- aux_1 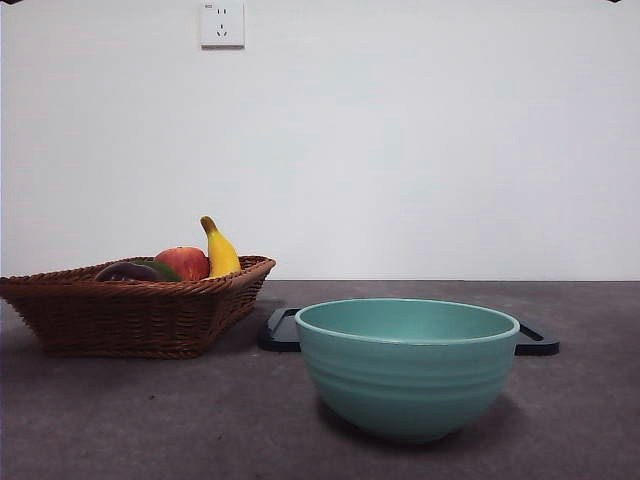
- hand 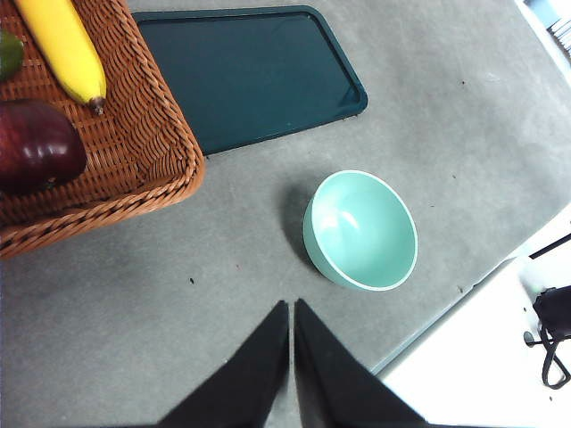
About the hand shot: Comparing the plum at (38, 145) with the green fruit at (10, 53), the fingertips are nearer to the plum.
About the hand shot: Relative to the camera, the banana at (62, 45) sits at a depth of 31.7 centimeters.
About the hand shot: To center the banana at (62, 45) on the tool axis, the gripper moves 18.0 centimeters to the left and 8.3 centimeters up.
